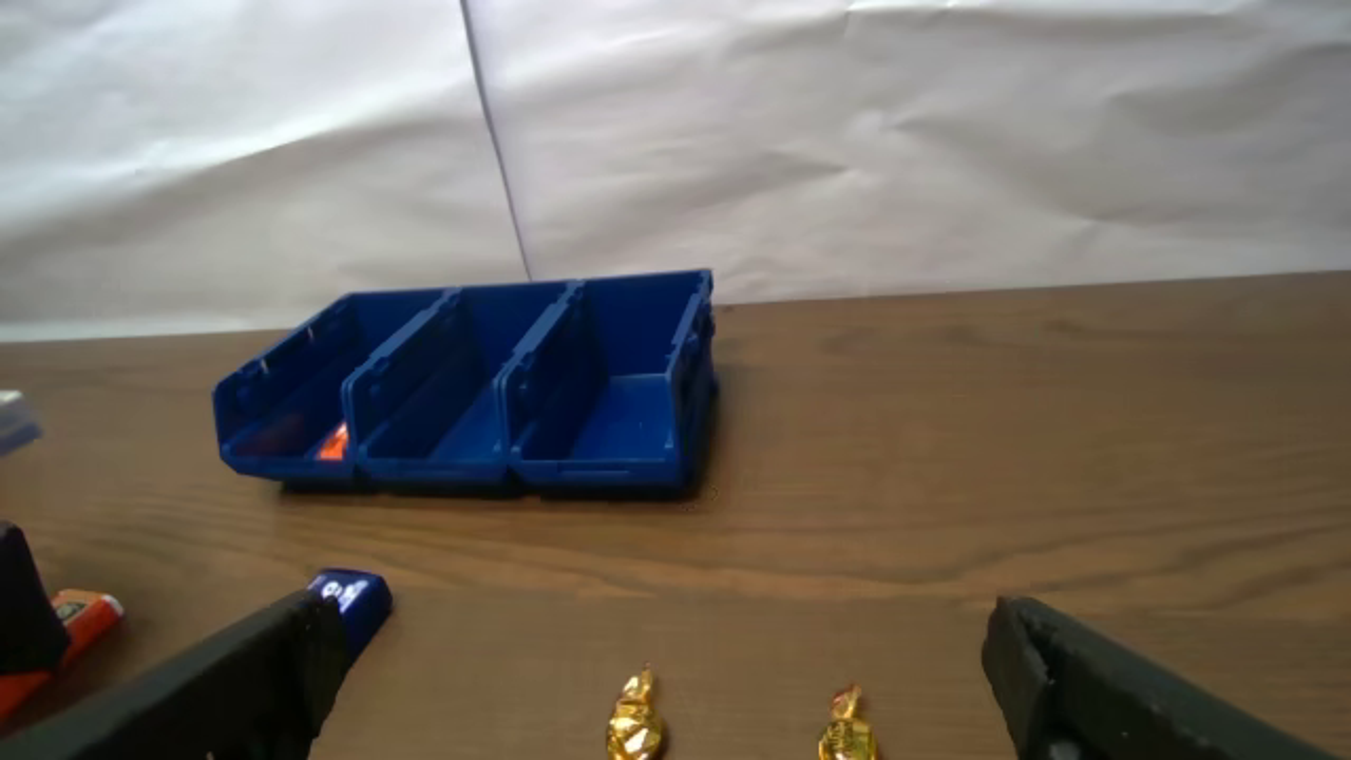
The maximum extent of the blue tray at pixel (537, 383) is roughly 12 inches.
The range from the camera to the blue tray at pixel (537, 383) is 16 inches.
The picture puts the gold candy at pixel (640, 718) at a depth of 11 inches.
